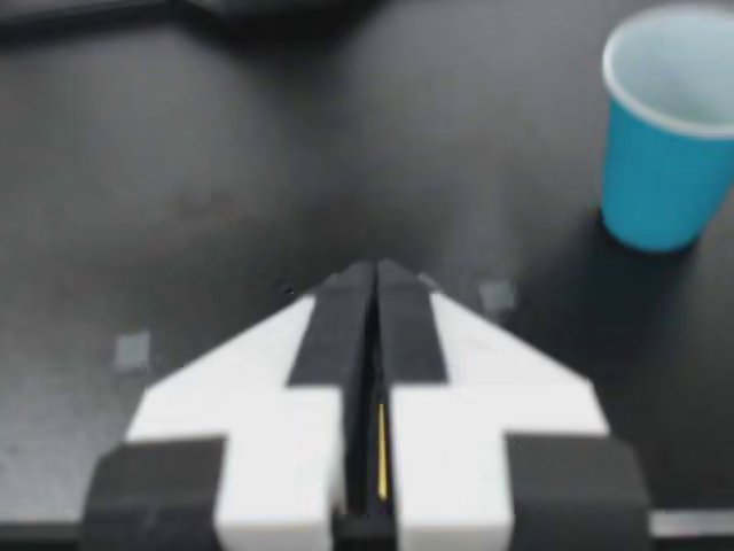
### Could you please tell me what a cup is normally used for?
It is normally used for holding drinks.

### Is point 319,255 more remote from the camera than point 250,84? Yes or no?
No

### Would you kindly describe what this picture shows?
A black and white gripper reaches over a dark surface, with a blue cup standing at the upper right and a couple of small pale squares on the surface.

### Tell me if point 37,110 is nearer to the camera than 300 mm. Yes or no?
No

### Point 530,66 closer than point 596,240? Yes or no?
No

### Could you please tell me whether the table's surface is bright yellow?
No, the surface is dark, close to black.

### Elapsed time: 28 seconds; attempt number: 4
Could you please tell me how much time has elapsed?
28 seconds

### Which object, point 20,300 or the cup @ 669,142, has more distance to the camera?
Point 20,300

